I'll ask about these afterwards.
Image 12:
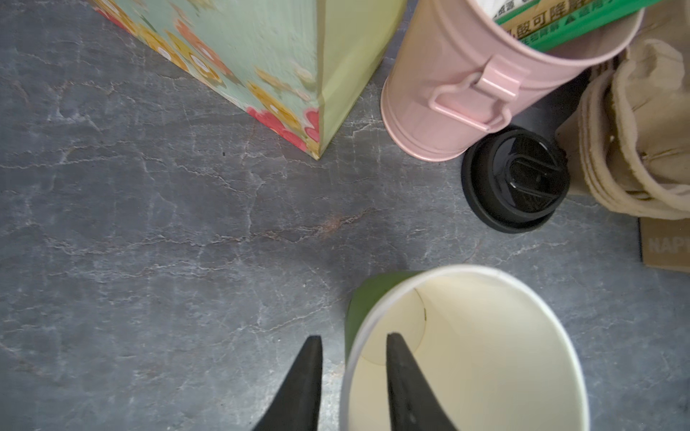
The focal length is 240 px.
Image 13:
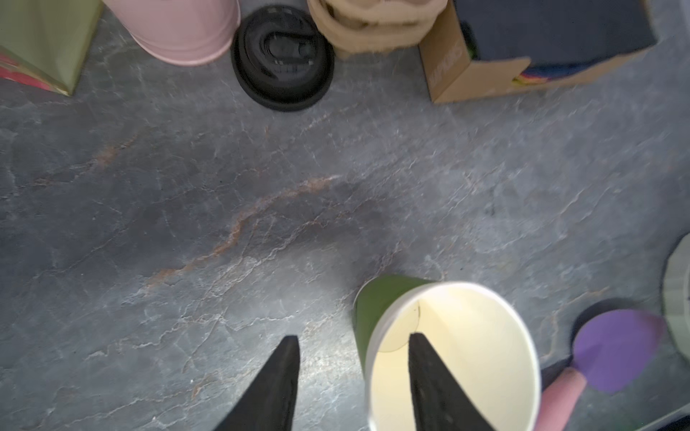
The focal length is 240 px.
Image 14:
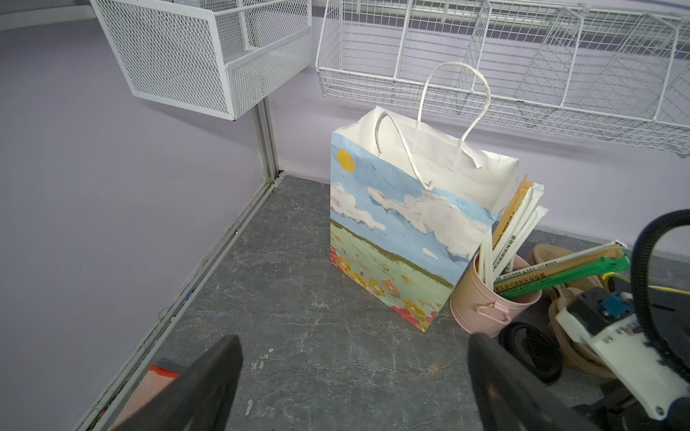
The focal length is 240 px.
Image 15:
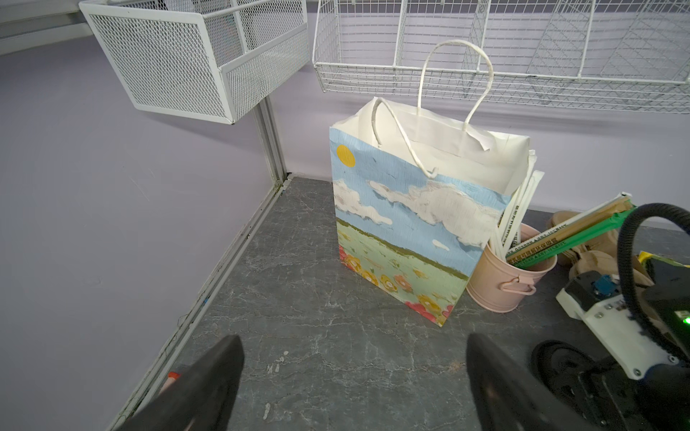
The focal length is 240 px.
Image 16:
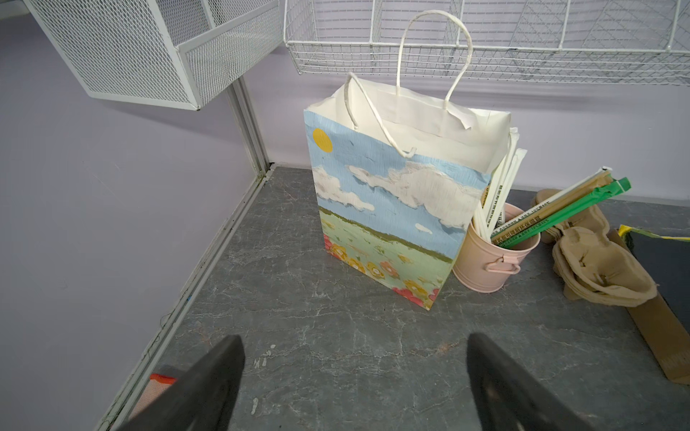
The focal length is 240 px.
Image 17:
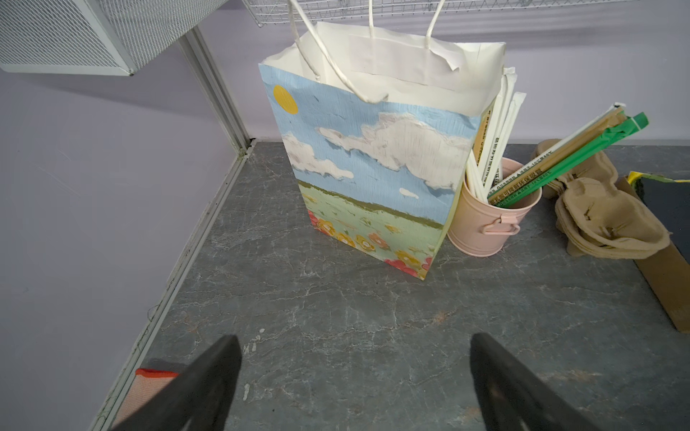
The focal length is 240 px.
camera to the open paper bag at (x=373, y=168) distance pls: Roughly 251 millimetres.
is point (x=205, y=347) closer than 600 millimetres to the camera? yes
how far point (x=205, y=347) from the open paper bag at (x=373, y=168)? Straight line: 340 millimetres.
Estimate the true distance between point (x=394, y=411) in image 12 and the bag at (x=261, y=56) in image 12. 135 millimetres
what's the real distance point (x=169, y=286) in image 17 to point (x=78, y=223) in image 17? About 178 millimetres.
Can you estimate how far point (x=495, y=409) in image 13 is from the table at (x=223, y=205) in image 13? It comes to 225 millimetres.
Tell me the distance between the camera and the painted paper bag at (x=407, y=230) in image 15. Approximately 312 millimetres.
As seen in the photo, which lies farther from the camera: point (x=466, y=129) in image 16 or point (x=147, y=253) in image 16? The more distant is point (x=147, y=253) in image 16.
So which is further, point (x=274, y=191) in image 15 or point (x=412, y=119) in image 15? Point (x=274, y=191) in image 15 is the more distant one.
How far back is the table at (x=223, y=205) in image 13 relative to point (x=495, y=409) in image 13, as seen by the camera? The table at (x=223, y=205) in image 13 sits 75 millimetres further back.
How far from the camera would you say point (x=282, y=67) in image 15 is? Roughly 379 millimetres from the viewpoint.
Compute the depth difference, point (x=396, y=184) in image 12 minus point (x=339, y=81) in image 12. Point (x=396, y=184) in image 12 is farther by 76 millimetres.
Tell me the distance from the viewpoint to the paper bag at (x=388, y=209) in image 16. Estimated at 295 millimetres.
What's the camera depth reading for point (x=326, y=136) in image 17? 254 millimetres or so.
